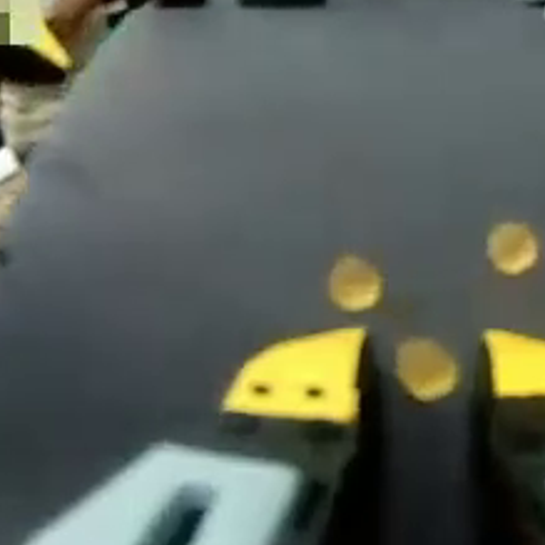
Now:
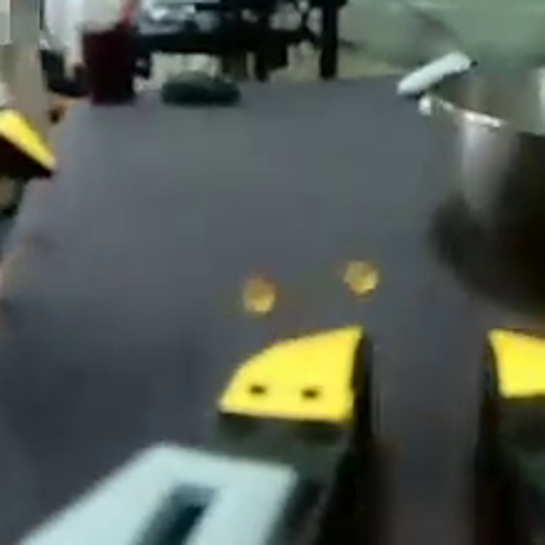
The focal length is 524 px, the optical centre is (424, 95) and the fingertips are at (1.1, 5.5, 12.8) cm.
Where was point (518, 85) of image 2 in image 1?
out of view
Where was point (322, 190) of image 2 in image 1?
[436, 108]
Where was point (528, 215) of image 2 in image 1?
out of view
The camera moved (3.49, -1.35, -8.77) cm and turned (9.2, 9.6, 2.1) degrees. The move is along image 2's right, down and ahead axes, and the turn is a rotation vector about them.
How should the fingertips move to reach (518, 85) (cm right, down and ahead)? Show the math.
In image 1: out of view, so can't triangulate
Estimated depth ≈ 34.0 cm
Right of the camera = (x - centre x) * depth / focal length = (518 - 424) * 34.0 / 524 = 6.1 cm
Down from the camera = (y - centre y) * depth / focal length = (85 - 95) * 34.0 / 524 = -0.6 cm
From the fingertips = (right, down, depth) - fingertips = (6.1, -0.6, 34.0) - (1.1, 5.5, 12.8) = (5.0, -6.1, 21.2) cm
Would the fingertips close on that exact spot? no
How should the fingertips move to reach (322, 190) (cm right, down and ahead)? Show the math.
In image 1: (436, 108)
Lens distortion: too large to triangulate
Estimated depth ≈ 36.6 cm
Right of the camera ≈ -7.3 cm
Down from the camera ≈ 6.8 cm
From the fingertips = (right, down, depth) - fingertips = (-7.3, 6.8, 36.6) - (1.1, 5.5, 12.8) = (-8.4, 1.3, 23.8) cm
Would the fingertips close on that exact spot? no
